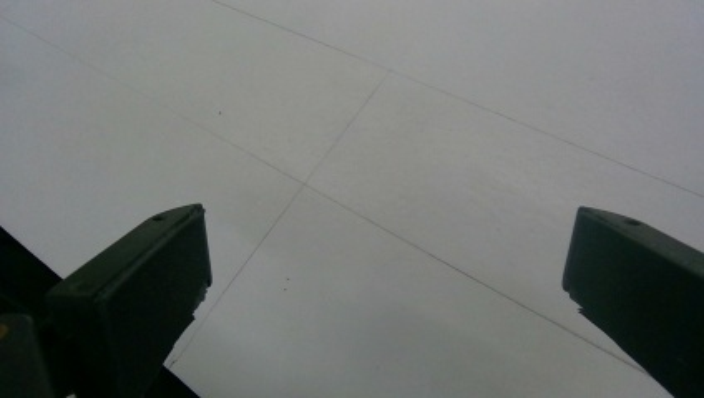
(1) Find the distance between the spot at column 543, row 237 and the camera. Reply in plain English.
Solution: It's roughly 6.9 inches from the lens.
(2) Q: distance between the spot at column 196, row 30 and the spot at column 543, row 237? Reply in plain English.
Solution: Approximately 10.3 inches.
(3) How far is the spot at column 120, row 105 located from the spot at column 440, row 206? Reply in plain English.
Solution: It comes to 8.4 inches.
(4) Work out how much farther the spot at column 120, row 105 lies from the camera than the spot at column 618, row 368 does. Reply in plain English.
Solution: Around 3.4 inches, I think.
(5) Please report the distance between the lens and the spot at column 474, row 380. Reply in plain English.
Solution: I'd estimate 6.0 inches.
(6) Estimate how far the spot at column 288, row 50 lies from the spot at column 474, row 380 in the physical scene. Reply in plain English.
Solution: That's roughly 8.7 inches.
